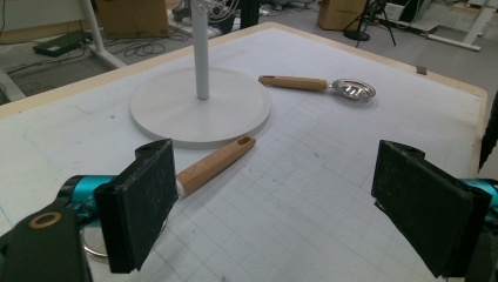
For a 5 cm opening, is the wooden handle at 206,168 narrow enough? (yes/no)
Yes
